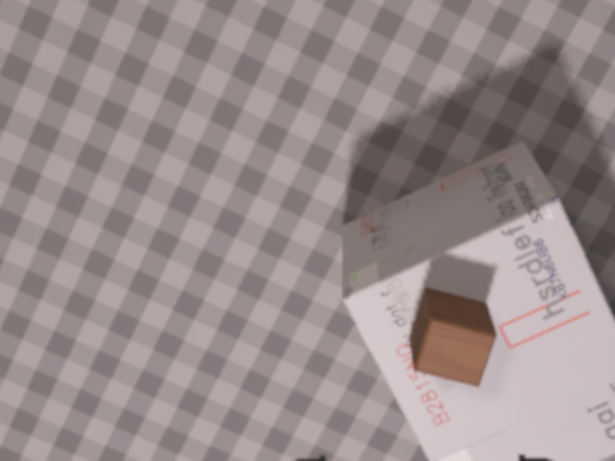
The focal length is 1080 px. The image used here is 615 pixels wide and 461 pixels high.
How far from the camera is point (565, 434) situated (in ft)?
1.469

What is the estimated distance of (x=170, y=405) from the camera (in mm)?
550

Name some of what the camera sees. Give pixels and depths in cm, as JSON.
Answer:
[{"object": "box", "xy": [536, 307], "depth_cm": 42.9}, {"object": "block", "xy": [451, 338], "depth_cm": 40.0}]

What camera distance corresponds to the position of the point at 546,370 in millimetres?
438

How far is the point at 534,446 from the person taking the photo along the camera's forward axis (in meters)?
0.450

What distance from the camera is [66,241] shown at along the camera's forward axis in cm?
52.3

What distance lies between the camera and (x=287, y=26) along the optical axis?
1.589ft

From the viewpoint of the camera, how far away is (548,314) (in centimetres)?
43.0
